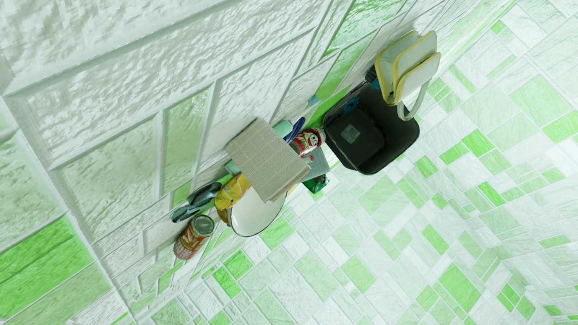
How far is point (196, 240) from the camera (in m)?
0.95
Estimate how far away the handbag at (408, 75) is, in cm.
92.3
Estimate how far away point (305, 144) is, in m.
0.96
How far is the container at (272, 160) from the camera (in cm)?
67.0
